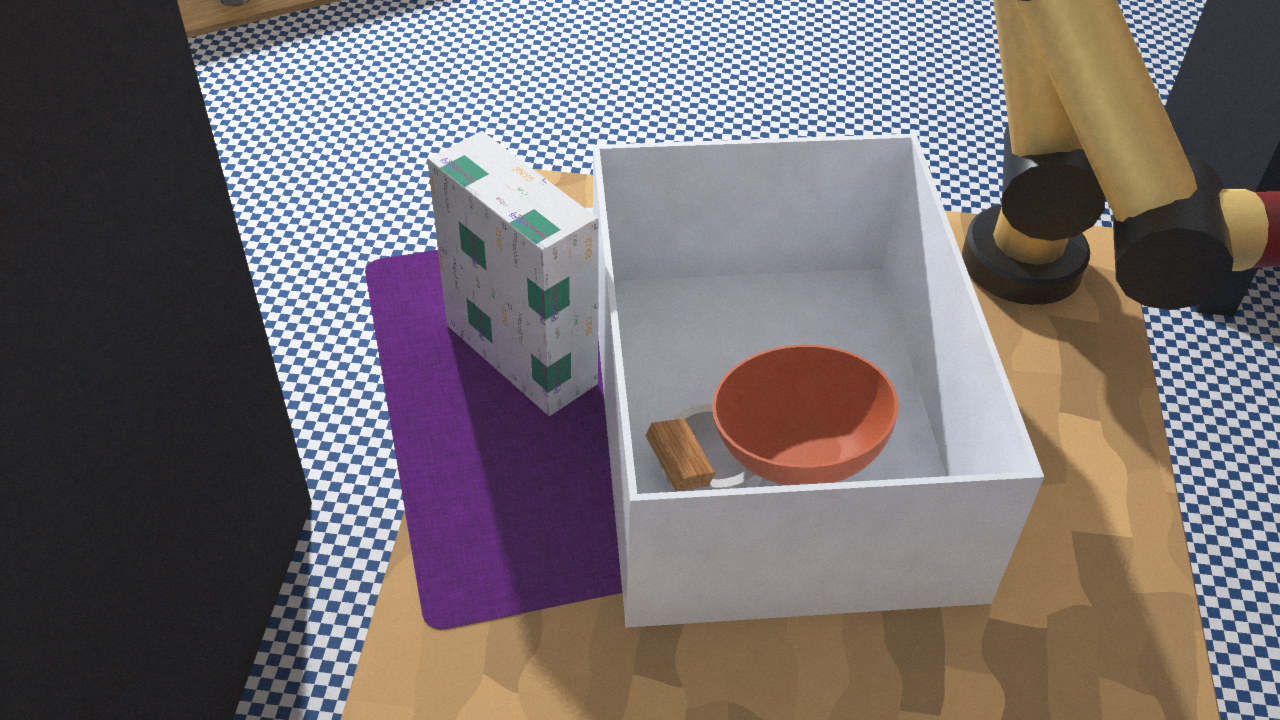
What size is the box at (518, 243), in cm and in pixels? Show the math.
Real span ~ 23.4 cm
Endpoints: (508, 151), (538, 406)
Apparent span = sqrt((538 - 508)**2 + (406 - 151)**2) = 257 px
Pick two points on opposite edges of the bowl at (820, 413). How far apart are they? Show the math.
Real span ~ 15.5 cm
Endpoints: (714, 419), (897, 409)
Apparent span = sqrt((897 - 714)**2 + (419 - 409)**2) = 183 px
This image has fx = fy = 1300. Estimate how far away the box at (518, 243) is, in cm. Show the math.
Distance from the camera = focal length * real span / apparent span = 1300 * 23.4 / 257 = 118.4 cm
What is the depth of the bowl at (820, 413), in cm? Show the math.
Distance from the camera = focal length * real span / apparent span = 1300 * 15.5 / 183 = 110.1 cm
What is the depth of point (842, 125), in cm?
264.7
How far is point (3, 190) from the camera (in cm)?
106.3
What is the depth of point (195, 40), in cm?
278.9
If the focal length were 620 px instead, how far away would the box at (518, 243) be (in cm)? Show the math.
Distance from the camera = focal length * real span / apparent span = 620 * 23.4 / 257 = 56.5 cm
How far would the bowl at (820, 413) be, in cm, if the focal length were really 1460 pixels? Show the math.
Distance from the camera = focal length * real span / apparent span = 1460 * 15.5 / 183 = 123.7 cm
